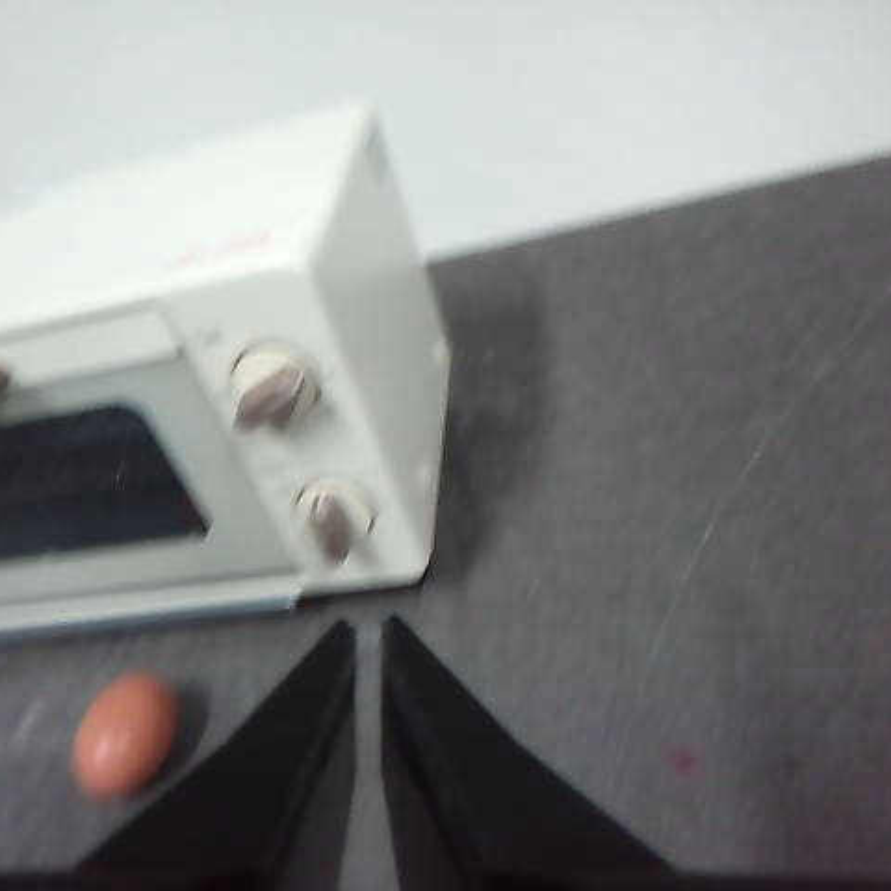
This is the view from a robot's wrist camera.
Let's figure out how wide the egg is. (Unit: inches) 1.7
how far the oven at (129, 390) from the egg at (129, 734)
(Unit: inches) 6.1
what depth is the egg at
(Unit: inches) 14.9
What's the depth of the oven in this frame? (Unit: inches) 14.1
